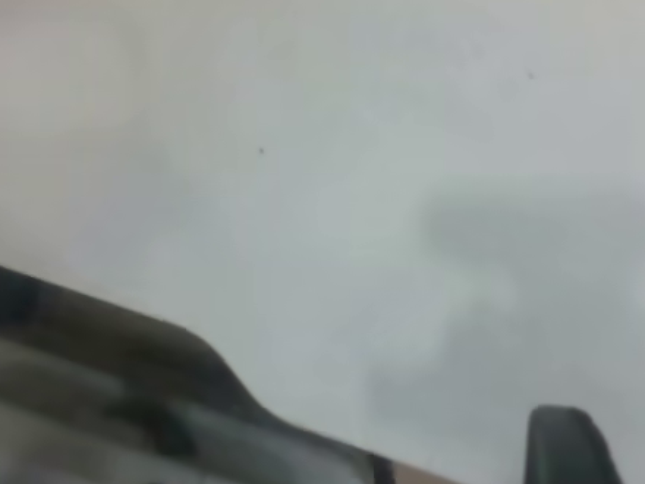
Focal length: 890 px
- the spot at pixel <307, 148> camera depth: 395 mm.
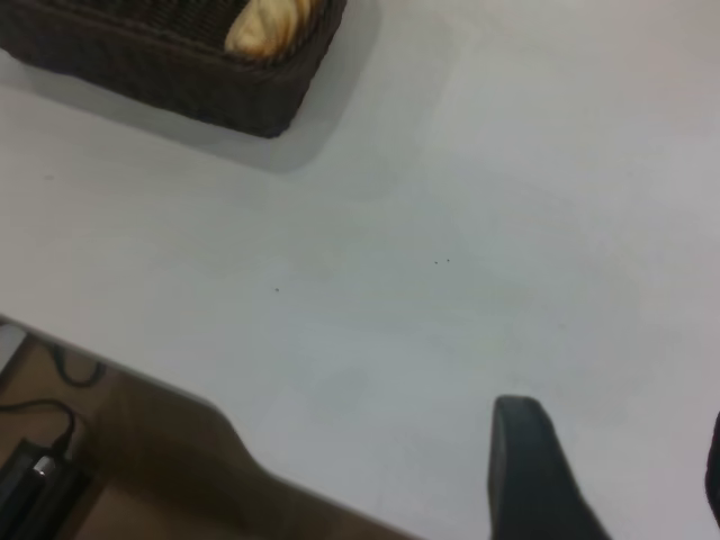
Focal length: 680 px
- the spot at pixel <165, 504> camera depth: 1249 mm.
